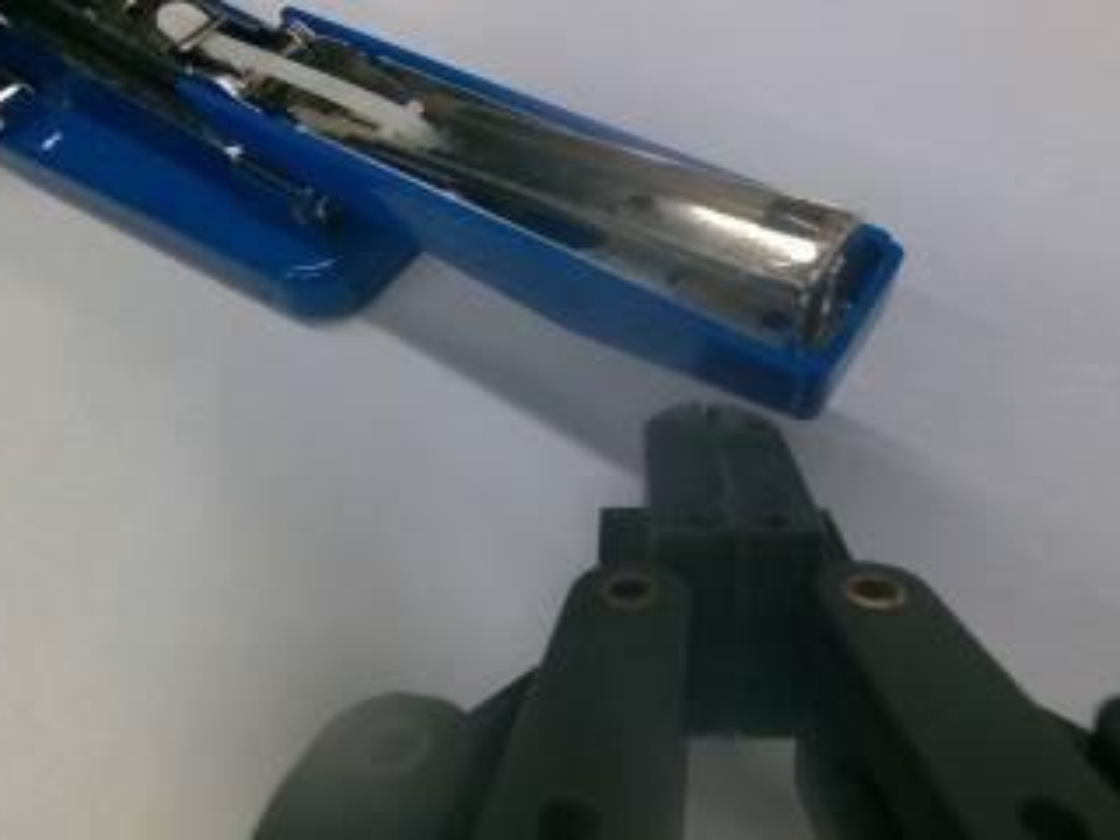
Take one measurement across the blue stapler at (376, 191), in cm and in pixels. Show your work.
Actual size: about 4.6 cm
Endpoints: (331, 317), (425, 57)
Size in pixels = sqrt((425 - 331)^2 + (317 - 57)^2) = 276 px
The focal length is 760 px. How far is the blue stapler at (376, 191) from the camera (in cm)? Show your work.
Distance from the camera = focal length * actual size / size in pixels = 760 * 4.6 / 276 = 12.7 cm
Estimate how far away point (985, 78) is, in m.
0.161
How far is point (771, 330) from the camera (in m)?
0.089
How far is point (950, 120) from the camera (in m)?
0.155
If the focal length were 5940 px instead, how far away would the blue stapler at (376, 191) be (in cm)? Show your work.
Distance from the camera = focal length * actual size / size in pixels = 5940 * 4.6 / 276 = 99.0 cm
